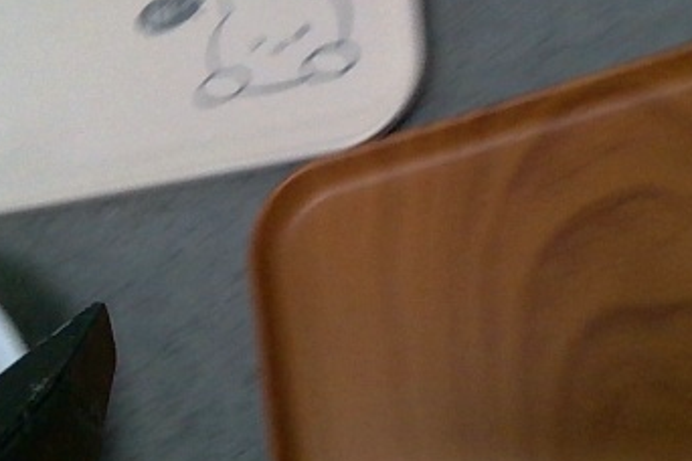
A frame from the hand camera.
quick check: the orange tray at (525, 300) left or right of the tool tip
right

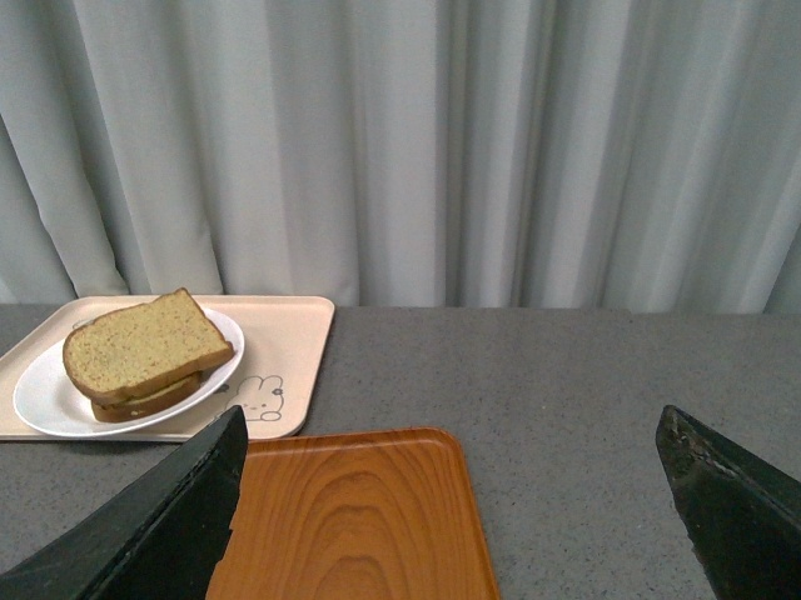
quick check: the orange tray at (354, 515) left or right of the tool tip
left

